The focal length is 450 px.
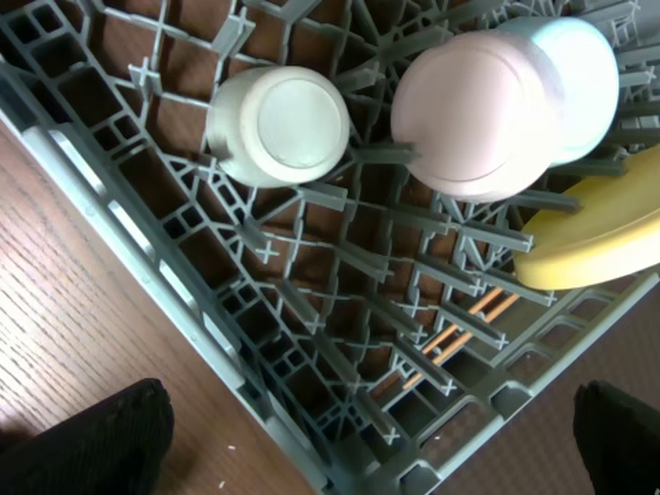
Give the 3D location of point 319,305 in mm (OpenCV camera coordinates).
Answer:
(-8, 48, 367)

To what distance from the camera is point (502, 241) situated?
34.5 centimetres

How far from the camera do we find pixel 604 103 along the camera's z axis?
313 millimetres

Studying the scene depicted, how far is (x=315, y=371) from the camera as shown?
1.230ft

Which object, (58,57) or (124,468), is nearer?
(124,468)

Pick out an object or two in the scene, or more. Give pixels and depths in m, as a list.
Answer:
- cup (278, 127): 0.228 m
- pink bowl (477, 113): 0.272 m

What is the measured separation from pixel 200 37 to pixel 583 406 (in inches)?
12.18

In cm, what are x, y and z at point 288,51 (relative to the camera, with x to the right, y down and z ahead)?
(-2.9, -14.0, 32.2)

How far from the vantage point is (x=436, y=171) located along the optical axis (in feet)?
0.964

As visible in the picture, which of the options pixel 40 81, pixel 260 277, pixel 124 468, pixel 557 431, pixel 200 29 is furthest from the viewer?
pixel 557 431

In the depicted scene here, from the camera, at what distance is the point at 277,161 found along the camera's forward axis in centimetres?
23.1

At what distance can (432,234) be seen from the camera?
1.242ft

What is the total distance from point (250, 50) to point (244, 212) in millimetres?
112

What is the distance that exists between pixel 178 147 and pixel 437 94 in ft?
0.579

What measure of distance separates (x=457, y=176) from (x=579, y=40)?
0.439 feet

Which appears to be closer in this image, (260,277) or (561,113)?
(561,113)

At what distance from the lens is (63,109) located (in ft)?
0.909

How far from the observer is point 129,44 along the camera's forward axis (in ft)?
0.956
